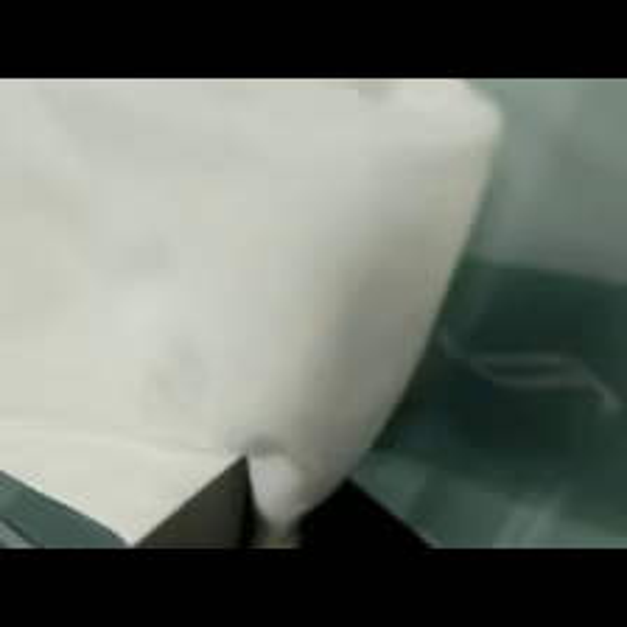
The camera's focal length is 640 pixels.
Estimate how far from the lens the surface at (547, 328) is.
0.122 metres
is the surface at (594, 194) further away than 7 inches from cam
No
